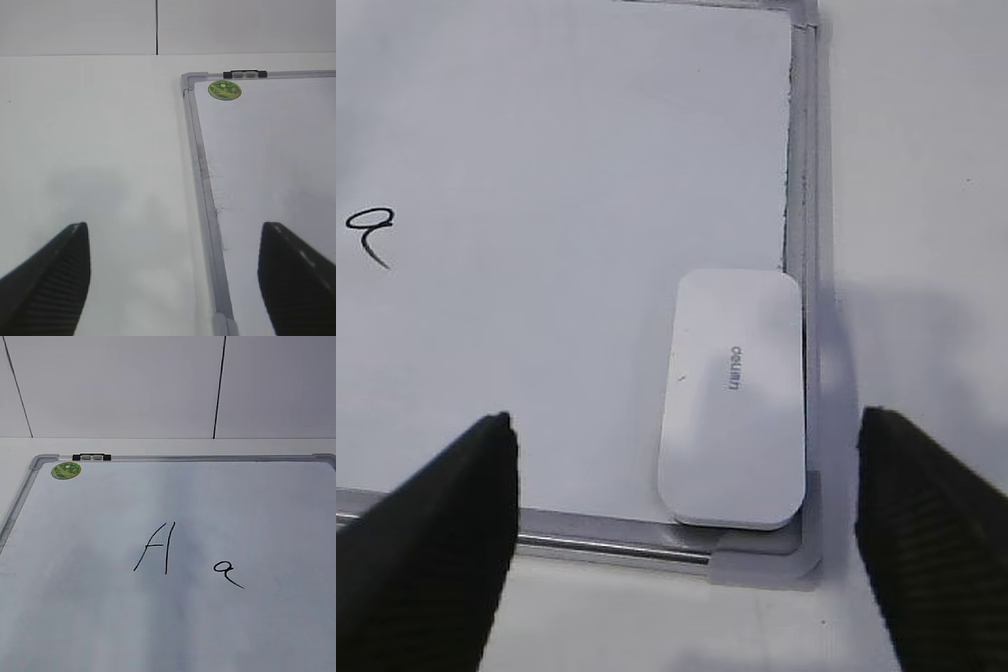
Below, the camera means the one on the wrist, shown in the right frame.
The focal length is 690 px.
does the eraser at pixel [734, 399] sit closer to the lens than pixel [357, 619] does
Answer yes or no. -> No
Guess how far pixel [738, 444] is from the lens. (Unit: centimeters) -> About 29.3 centimeters
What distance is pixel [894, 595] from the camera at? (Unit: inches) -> About 4.1 inches
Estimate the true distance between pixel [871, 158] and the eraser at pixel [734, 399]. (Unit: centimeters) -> About 22.9 centimeters
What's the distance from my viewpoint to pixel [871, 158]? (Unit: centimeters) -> About 44.7 centimeters
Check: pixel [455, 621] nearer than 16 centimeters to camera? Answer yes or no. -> Yes
